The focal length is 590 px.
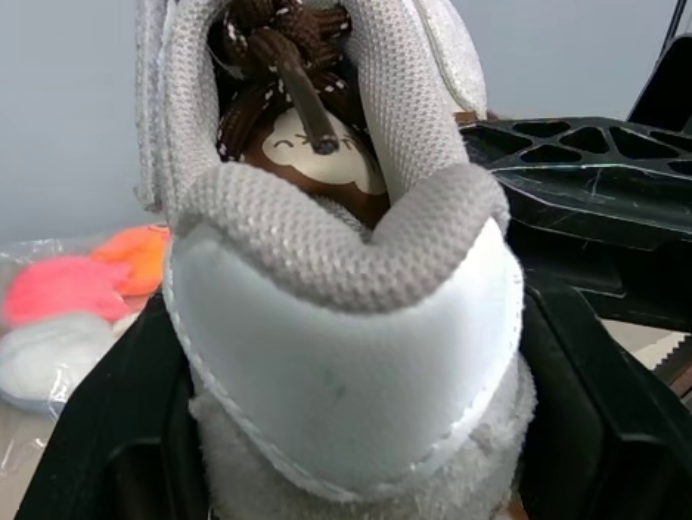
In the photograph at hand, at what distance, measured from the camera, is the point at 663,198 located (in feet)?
0.298

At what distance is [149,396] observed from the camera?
0.202 feet

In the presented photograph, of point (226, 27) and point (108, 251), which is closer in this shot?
point (226, 27)

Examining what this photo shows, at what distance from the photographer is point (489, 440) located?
0.065 metres

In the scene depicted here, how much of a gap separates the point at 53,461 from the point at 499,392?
0.155 feet

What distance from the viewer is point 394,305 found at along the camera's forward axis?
0.181 ft

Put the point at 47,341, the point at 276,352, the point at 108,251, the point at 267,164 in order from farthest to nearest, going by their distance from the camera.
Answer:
the point at 108,251 → the point at 47,341 → the point at 267,164 → the point at 276,352

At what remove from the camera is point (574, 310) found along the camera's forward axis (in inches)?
2.94

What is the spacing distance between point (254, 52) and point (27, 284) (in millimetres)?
420

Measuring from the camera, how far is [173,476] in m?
0.059

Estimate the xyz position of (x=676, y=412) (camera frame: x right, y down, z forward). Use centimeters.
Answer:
(3.5, 1.6, 6.4)

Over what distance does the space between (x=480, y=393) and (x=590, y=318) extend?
0.83 inches

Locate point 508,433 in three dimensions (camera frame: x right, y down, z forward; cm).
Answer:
(1.8, 1.9, 6.6)

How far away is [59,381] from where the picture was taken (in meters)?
0.351

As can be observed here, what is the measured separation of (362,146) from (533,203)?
1.02 inches

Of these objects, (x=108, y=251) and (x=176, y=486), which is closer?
(x=176, y=486)

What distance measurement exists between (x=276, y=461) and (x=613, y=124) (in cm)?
8.0

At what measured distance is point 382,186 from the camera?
0.081 m

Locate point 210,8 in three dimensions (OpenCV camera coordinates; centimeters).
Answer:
(-1.8, -3.3, 7.5)

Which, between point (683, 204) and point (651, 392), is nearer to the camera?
point (651, 392)

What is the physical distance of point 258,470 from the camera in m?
0.064

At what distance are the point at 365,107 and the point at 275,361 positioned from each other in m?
0.038

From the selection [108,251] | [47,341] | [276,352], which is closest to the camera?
[276,352]
